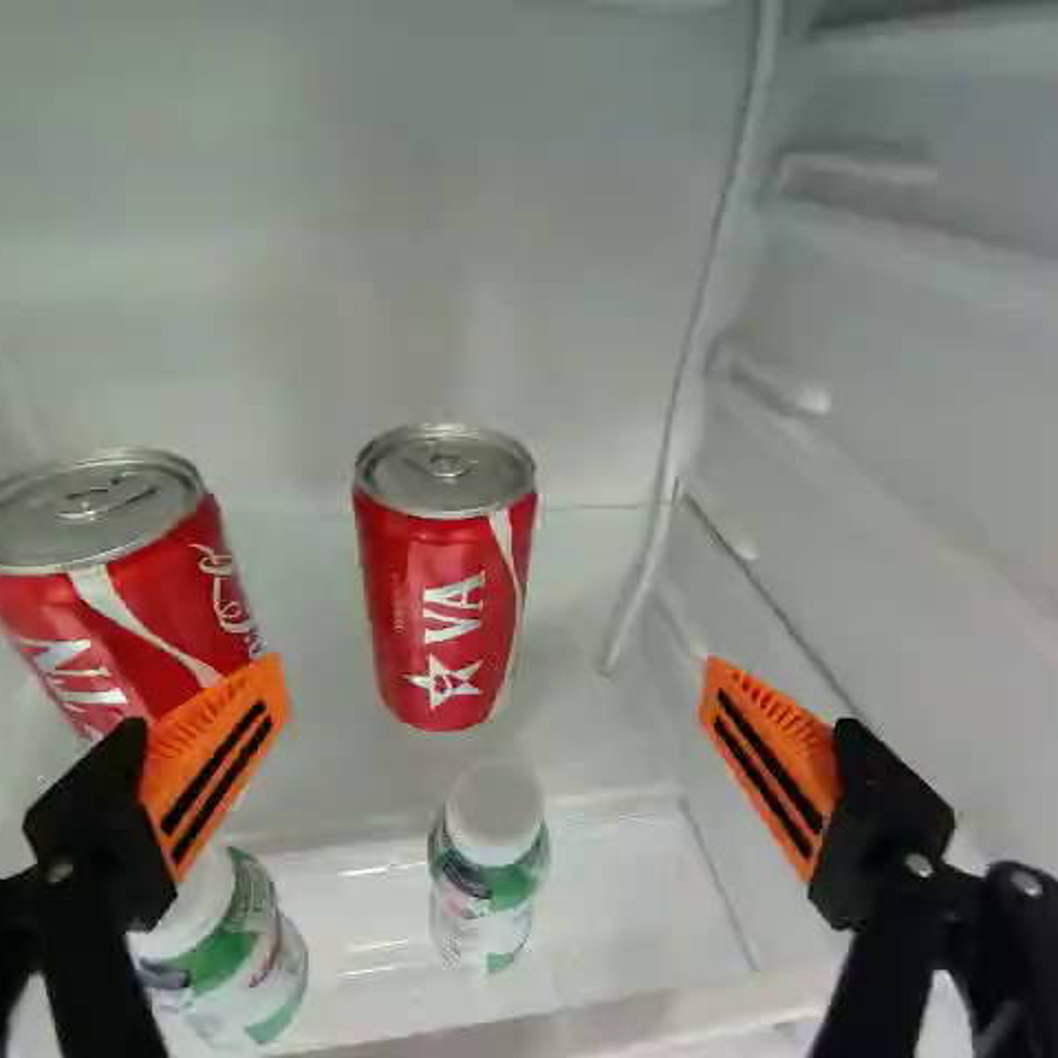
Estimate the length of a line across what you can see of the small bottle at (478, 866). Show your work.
True size: about 4.8 cm
Endpoints: (430, 866), (545, 866)
Size in pixels = 545 - 430 = 115 px
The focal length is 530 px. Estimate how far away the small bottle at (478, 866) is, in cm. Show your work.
Depth = focal length * true size / size in pixels = 530 * 4.8 / 115 = 22.1 cm
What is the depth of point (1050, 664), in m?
0.151
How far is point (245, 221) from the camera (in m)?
0.243
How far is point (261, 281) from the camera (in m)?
0.258
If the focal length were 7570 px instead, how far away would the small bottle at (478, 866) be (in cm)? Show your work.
Depth = focal length * true size / size in pixels = 7570 * 4.8 / 115 = 316.0 cm
